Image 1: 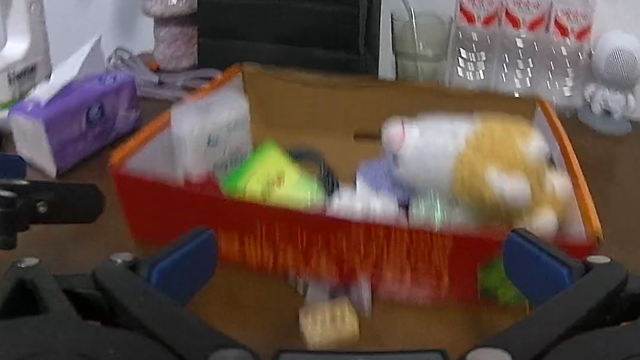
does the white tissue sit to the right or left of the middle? left
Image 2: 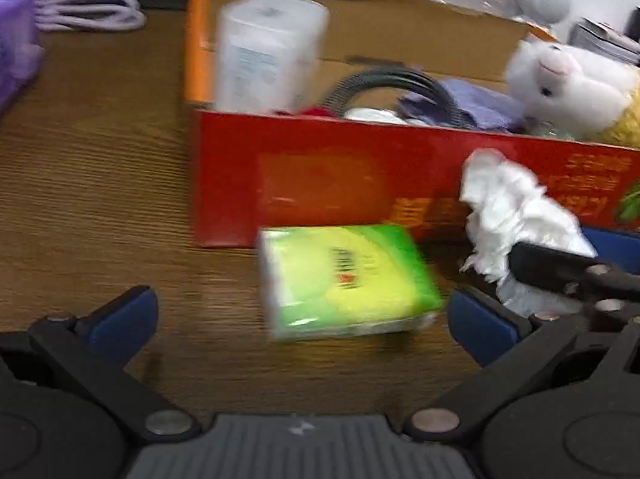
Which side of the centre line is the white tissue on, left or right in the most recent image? right
